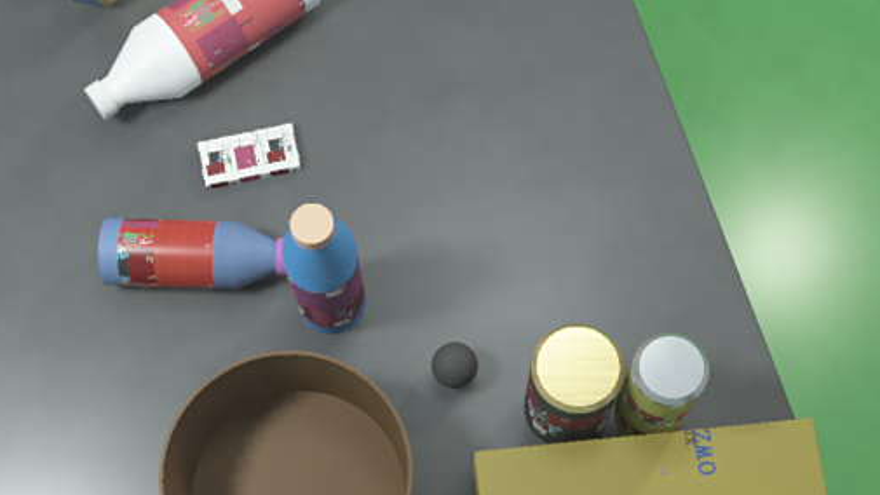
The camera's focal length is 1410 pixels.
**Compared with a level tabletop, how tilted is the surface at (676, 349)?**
1 degree

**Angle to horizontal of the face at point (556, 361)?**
0 degrees

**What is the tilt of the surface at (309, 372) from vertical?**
4 degrees

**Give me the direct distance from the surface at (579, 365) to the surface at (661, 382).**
2.3 inches

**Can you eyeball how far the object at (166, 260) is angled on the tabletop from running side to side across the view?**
2 degrees

